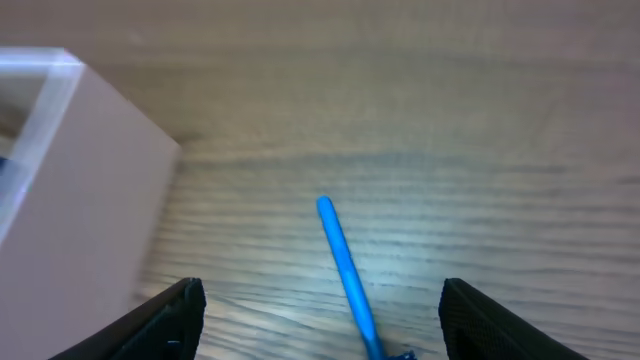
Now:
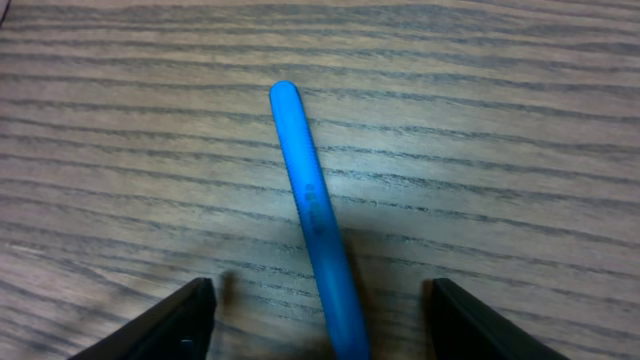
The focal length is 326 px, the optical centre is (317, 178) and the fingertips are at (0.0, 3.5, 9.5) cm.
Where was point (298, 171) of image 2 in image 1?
[333, 240]
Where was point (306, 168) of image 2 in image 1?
[338, 239]
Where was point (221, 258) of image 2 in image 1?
[297, 289]
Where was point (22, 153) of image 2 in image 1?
[188, 239]
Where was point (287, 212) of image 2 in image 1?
[330, 263]
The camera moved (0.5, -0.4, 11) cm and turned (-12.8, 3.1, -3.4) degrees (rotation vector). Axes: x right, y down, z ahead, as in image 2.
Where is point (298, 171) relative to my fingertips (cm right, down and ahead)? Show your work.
In image 1: (333, 240)
Lens distortion: small, but the parallax is too slight for a reliable depth
Depth by eye ≈ 9.8 cm
Right of the camera = (x − centre x) × depth ÷ focal length = (298 − 317) × 9.8 ÷ 326 = -0.6 cm
Down from the camera = (y − centre y) × depth ÷ focal length = (171 − 178) × 9.8 ÷ 326 = -0.2 cm
Offset = (right, down, depth) − fingertips = (-0.6, -0.2, 9.8) − (0.0, 3.5, 9.5) = (-0.6, -3.7, 0.3) cm
Would closing now pinch that exact spot? no
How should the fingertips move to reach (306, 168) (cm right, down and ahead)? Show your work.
In image 1: (338, 239)
Lens distortion: small, but the parallax is too slight for a reliable depth
Depth by eye ≈ 9.8 cm
Right of the camera = (x − centre x) × depth ÷ focal length = (306 − 317) × 9.8 ÷ 326 = -0.3 cm
Down from the camera = (y − centre y) × depth ÷ focal length = (168 − 178) × 9.8 ÷ 326 = -0.3 cm
Offset = (right, down, depth) − fingertips = (-0.3, -0.3, 9.8) − (0.0, 3.5, 9.5) = (-0.3, -3.8, 0.3) cm
Would closing now pinch that exact spot? no
